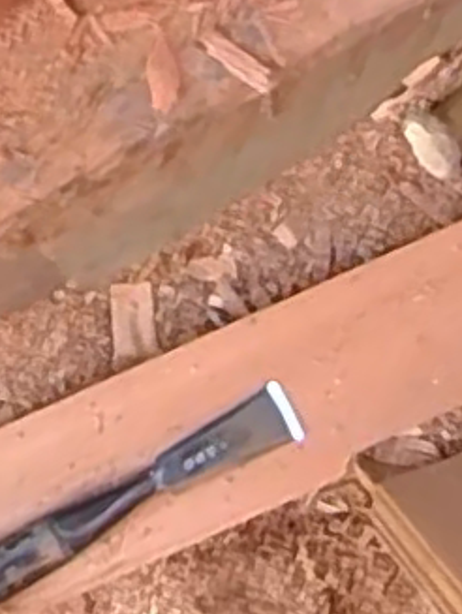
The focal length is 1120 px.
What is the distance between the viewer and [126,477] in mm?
628

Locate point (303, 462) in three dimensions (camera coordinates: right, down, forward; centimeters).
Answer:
(4.1, 8.7, 62.4)

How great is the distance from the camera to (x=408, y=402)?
2.023ft

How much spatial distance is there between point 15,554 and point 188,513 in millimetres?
96

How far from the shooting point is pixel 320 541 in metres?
0.684

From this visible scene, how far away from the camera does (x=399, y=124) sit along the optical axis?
69.0cm

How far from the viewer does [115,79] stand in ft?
1.635

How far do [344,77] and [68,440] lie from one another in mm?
257

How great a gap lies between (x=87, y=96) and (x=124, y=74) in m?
0.020

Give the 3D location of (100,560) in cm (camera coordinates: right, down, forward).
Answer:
(-7.3, 14.2, 62.8)

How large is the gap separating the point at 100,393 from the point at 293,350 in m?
0.113

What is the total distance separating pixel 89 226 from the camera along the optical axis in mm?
603

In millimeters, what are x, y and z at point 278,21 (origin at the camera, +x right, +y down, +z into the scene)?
(22, -129, 502)

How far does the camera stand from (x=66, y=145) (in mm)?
496

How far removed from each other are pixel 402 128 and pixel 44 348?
0.852 ft

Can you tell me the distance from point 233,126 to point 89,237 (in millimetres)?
102

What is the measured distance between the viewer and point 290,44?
503 millimetres

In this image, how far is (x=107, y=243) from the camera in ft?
2.112
